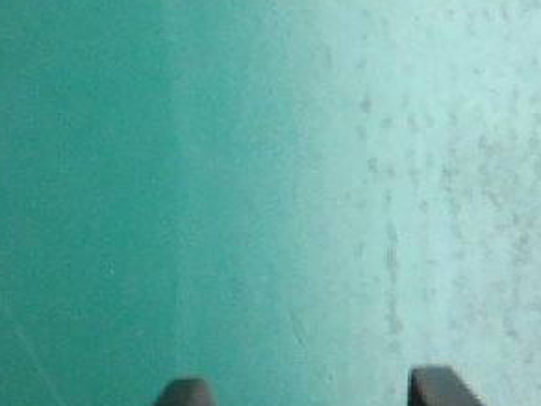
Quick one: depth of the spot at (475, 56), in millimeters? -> 317 millimeters
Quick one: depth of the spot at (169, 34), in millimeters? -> 325 millimeters
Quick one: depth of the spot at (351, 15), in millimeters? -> 324 millimeters
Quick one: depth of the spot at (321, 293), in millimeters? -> 297 millimeters
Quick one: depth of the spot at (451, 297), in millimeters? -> 295 millimeters
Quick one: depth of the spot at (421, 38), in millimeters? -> 320 millimeters
